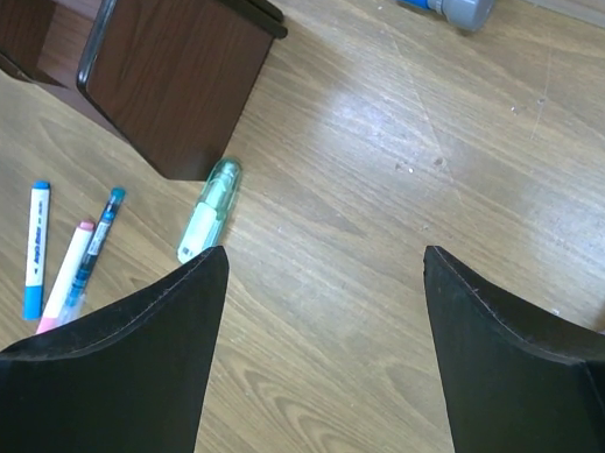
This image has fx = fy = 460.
Operator: What lateral correction lines the TCP up with the white marker at (40, 193)?
[a] 10 in to the right
[b] 10 in to the left
Robot: [b]
Operator: What lateral correction lines the TCP up with the green highlighter at (203, 232)?
[a] 4 in to the right
[b] 4 in to the left
Robot: [b]
